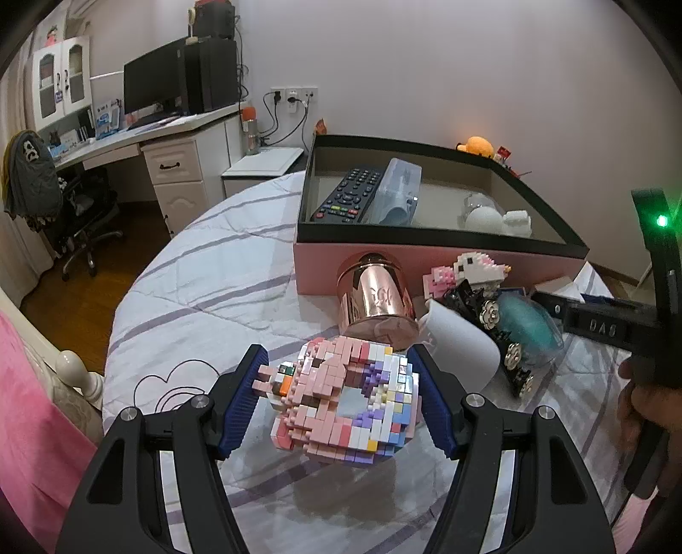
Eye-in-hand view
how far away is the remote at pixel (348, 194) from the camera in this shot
about 26.9 centimetres
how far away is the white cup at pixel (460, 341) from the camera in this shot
about 11.4 centimetres
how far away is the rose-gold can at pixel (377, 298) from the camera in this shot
about 14.3 centimetres
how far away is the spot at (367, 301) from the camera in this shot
about 14.3 centimetres
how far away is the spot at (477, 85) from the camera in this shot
about 89.9 centimetres
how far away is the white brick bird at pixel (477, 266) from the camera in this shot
about 13.9 centimetres
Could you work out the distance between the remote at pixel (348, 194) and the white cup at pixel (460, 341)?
about 20.2 centimetres
